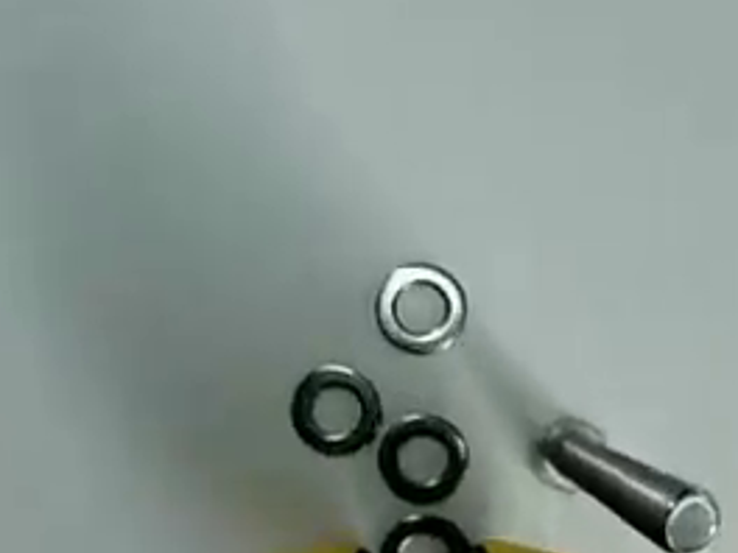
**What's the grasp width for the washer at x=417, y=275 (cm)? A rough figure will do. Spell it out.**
Two centimetres

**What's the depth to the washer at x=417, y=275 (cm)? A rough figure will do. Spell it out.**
Thirteen centimetres

